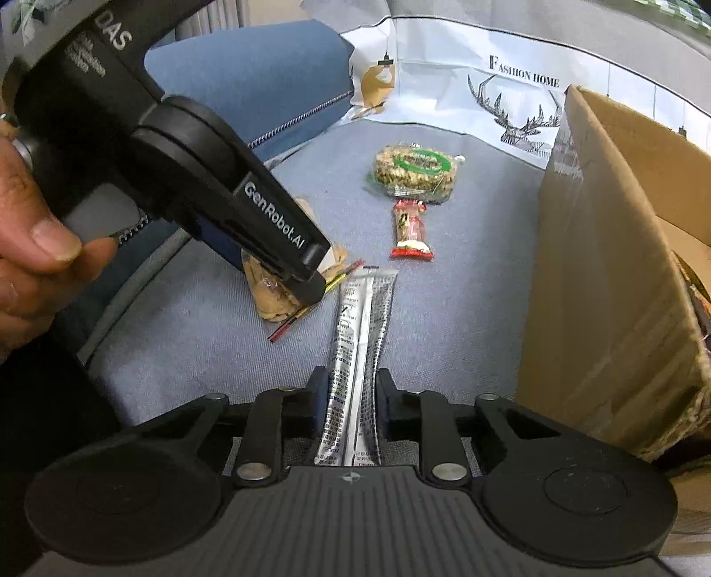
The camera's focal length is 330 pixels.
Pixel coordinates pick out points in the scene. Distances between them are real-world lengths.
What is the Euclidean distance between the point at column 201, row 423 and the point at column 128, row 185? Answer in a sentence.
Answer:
The distance of the point at column 201, row 423 from the point at column 128, row 185 is about 8.1 cm.
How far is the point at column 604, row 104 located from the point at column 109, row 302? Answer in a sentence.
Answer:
The estimated distance from the point at column 109, row 302 to the point at column 604, row 104 is 47.2 cm.
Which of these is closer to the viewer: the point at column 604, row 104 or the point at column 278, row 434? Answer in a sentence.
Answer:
Of the point at column 604, row 104 and the point at column 278, row 434, the lower depth value goes to the point at column 278, row 434.
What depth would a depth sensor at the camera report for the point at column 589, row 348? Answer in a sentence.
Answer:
The z-distance from the camera to the point at column 589, row 348 is 9.0 cm.
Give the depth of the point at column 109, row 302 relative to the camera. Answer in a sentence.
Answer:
Seen from the camera, the point at column 109, row 302 lies at a depth of 20.5 cm.
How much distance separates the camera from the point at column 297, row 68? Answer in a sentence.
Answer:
The camera is separated from the point at column 297, row 68 by 33.0 cm.
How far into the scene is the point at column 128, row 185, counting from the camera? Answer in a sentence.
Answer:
Along the camera's viewing axis, the point at column 128, row 185 is 8.9 cm out.
